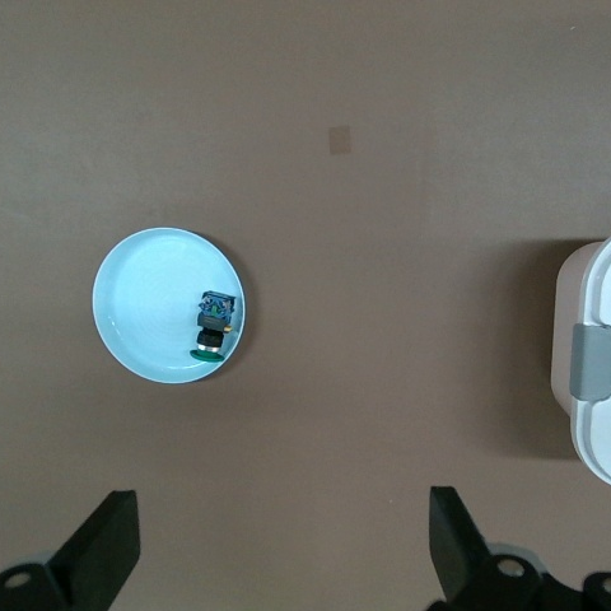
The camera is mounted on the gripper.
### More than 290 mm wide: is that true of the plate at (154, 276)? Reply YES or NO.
NO

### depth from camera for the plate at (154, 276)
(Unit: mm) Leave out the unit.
591

